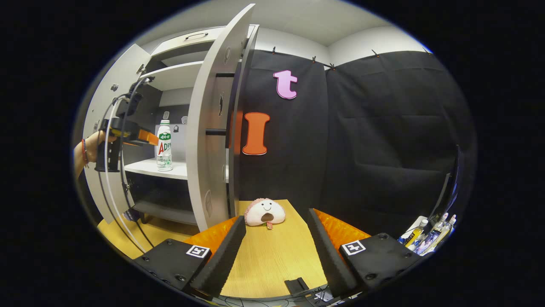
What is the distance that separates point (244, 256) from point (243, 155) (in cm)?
67.5

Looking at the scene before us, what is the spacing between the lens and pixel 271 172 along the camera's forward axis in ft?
3.119

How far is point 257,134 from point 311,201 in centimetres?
73.2

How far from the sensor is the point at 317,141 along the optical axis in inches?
39.10

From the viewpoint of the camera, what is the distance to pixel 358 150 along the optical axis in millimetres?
808

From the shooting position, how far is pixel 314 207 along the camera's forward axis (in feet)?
3.492

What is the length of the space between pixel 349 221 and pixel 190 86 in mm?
1445

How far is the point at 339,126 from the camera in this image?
94.4 centimetres

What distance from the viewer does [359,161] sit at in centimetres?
79.9

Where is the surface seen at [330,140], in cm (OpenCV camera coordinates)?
(45.8, -14.8, 101.2)

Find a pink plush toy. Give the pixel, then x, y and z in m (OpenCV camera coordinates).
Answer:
(264,211), at (-0.042, 0.309, 0.630)

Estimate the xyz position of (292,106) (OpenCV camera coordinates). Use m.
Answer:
(0.139, -0.411, 0.922)

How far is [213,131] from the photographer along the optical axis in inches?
6.54

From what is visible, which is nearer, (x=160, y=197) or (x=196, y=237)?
(x=196, y=237)

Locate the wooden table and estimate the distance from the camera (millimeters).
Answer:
(273, 260), 382 millimeters

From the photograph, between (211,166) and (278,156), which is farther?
(278,156)

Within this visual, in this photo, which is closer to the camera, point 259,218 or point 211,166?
point 211,166

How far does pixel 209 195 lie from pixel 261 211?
492mm

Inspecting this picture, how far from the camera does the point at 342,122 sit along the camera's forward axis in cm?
92.3
